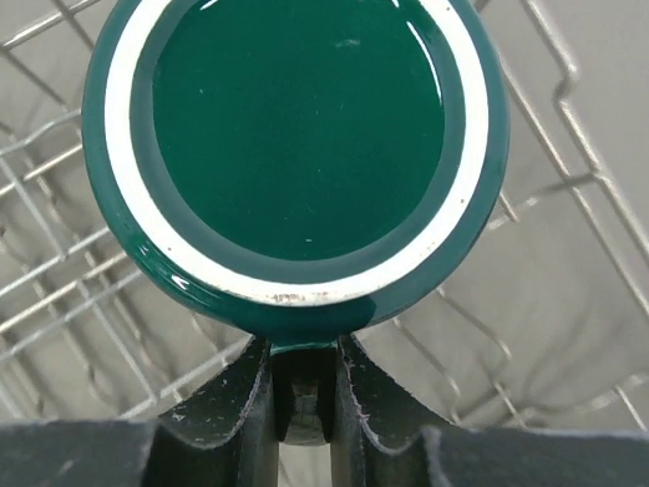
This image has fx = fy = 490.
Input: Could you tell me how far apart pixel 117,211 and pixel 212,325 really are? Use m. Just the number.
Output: 0.168
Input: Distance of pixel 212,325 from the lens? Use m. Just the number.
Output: 0.248
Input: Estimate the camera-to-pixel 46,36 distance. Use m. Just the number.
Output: 0.250
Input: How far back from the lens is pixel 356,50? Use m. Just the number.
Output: 0.099
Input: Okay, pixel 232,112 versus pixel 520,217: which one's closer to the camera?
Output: pixel 232,112
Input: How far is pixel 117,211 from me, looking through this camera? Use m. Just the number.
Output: 0.088
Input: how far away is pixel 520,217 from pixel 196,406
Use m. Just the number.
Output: 0.236
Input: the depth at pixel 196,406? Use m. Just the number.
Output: 0.082
